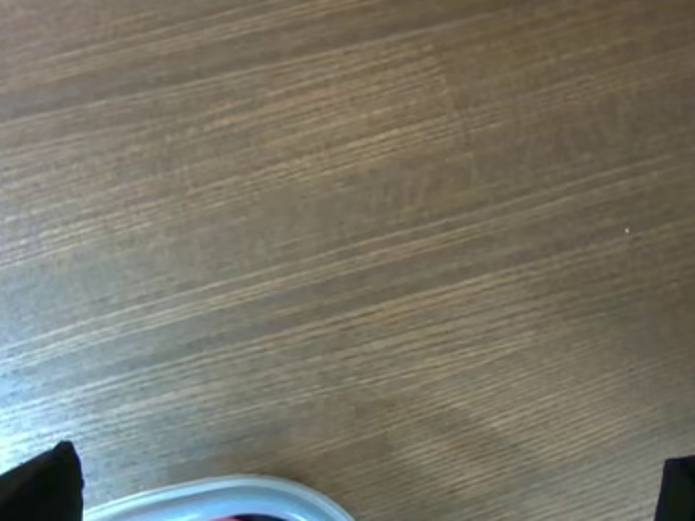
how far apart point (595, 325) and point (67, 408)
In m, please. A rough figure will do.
0.23 m.
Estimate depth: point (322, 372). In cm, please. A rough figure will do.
26 cm.
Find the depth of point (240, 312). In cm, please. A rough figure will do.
27 cm.
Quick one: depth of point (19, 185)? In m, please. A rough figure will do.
0.28 m.
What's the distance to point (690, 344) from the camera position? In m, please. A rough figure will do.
0.26 m.
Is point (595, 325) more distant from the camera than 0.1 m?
Yep.
